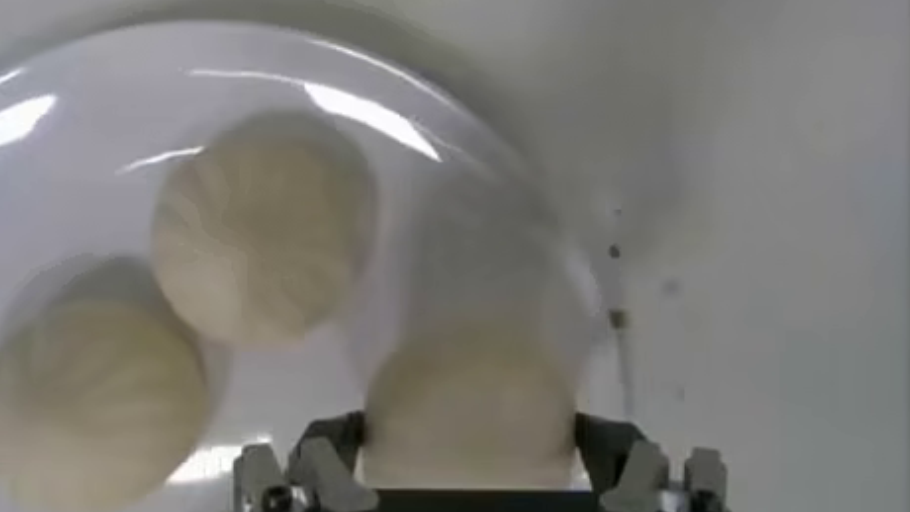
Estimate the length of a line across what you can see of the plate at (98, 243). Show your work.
Actual size ≈ 21.1 cm
Edge pixels: (15, 68), (224, 504)
Size in the image = √((224 - 15)² + (504 - 68)²) = 484 px
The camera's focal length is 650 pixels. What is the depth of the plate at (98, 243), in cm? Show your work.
Depth = focal length · actual size / size in the image = 650 · 21.1 / 484 = 28.3 cm
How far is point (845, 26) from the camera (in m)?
0.34
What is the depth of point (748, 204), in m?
0.34
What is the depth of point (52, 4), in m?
0.29
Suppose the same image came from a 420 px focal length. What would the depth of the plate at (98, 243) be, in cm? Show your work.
Depth = focal length · actual size / size in the image = 420 · 21.1 / 484 = 18.3 cm
